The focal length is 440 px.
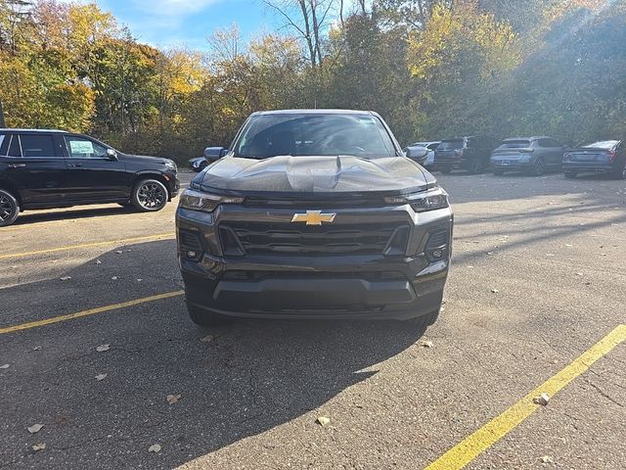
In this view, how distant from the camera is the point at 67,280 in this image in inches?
204

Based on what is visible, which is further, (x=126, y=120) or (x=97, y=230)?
(x=126, y=120)

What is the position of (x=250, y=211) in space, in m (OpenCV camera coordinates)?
(-0.42, -0.15, 2.95)

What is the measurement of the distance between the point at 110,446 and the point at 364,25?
2653 centimetres

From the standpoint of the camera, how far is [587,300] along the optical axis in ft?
14.3

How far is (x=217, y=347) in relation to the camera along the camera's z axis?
349cm

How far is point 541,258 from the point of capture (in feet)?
19.4

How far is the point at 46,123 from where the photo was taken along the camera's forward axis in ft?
85.1

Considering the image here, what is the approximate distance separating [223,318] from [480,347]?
201 cm

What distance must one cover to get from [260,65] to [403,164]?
28.9 metres

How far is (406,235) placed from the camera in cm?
298

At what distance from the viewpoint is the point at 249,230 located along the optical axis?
3.00 metres

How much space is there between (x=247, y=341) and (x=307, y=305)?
0.90 m

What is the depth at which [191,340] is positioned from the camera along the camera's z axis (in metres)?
3.61

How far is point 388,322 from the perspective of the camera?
392cm

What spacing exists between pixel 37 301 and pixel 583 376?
16.2 ft

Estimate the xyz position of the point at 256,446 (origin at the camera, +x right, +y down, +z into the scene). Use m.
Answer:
(-0.31, 1.15, 2.40)

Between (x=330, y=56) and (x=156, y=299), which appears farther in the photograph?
(x=330, y=56)

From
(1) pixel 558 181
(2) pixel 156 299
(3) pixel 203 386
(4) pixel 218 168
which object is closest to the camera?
(3) pixel 203 386

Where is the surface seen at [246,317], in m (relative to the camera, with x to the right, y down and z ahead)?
(-0.46, 0.58, 3.09)

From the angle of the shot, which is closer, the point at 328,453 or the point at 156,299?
the point at 328,453

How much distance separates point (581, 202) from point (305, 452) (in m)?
10.7

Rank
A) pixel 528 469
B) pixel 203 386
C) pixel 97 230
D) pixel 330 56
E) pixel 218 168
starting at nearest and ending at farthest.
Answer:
pixel 528 469
pixel 203 386
pixel 218 168
pixel 97 230
pixel 330 56
